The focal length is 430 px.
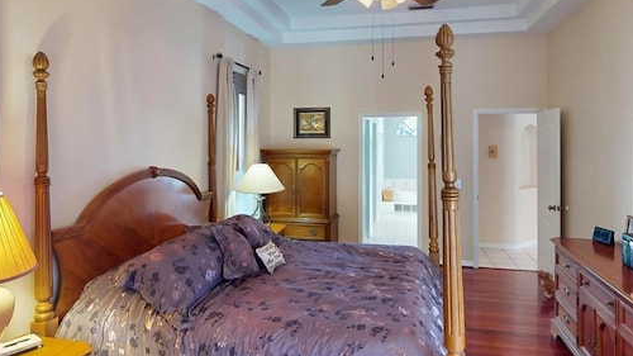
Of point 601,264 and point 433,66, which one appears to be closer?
point 601,264

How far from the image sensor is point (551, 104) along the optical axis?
16.1 ft

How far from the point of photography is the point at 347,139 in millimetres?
5528

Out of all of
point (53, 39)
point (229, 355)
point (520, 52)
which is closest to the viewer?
point (229, 355)

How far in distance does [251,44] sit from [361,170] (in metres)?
2.03

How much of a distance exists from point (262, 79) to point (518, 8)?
3.04 meters

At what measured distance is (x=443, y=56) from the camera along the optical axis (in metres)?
1.64

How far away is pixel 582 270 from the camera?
106 inches

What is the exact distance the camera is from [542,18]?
4.33m

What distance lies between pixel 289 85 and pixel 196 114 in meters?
2.13

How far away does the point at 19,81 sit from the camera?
216 centimetres

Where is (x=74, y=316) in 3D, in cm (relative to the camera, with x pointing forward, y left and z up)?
(216, 118, -68)

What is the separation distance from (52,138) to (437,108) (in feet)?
13.6

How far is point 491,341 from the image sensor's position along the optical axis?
3.29 meters

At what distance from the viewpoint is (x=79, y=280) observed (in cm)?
234

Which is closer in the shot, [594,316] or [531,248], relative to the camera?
[594,316]

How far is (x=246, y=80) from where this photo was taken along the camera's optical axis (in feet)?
15.1

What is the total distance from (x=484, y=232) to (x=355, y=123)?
283cm

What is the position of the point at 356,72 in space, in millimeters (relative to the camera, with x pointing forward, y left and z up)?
(5456, -514, 1340)

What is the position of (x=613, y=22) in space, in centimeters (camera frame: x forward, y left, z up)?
(334, -239, 125)

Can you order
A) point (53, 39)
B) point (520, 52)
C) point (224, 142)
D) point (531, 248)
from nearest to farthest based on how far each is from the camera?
point (53, 39)
point (224, 142)
point (520, 52)
point (531, 248)

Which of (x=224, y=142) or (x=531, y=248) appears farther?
(x=531, y=248)

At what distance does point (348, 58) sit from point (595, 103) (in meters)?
2.84
